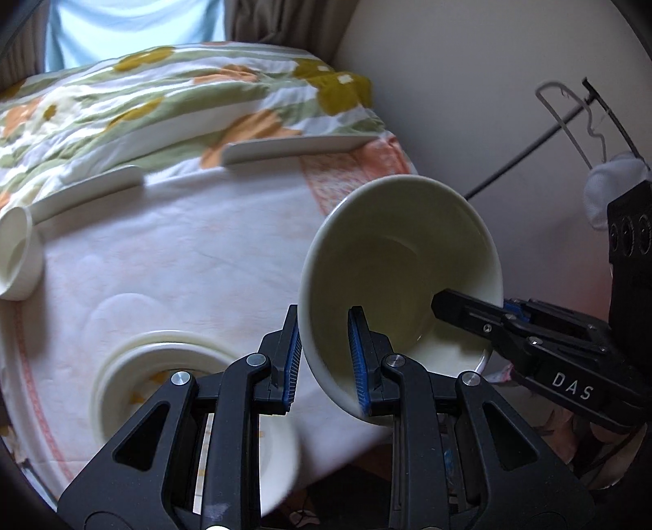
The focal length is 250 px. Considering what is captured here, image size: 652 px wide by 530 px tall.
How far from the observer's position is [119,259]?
20.4cm

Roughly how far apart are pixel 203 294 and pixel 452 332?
22.2 cm

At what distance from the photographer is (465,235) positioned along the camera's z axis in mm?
125

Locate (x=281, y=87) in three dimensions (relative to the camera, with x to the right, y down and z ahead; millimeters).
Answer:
(-138, -502, 649)

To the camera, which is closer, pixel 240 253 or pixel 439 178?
pixel 240 253

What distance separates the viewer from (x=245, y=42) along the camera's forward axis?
0.879 meters

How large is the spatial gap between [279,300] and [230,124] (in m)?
0.539

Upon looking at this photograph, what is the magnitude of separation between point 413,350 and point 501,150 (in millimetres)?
770

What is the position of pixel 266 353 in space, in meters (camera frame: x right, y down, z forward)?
(-0.021, 0.036, 0.082)

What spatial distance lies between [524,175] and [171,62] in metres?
1.239

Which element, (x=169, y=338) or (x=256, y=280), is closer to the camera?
(x=169, y=338)

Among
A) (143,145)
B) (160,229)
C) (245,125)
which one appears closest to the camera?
(160,229)

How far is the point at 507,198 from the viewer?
62.7 cm

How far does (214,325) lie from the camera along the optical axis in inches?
8.69

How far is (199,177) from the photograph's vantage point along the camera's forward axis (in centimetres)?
27.6

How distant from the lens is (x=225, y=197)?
286 millimetres

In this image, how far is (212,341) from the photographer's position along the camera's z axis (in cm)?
18.5

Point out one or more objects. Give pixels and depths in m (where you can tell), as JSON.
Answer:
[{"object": "white cloth", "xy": [196, 253], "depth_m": 0.244}, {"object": "large cream bowl", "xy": [401, 261], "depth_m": 0.147}, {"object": "small white cup", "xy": [16, 257]}]
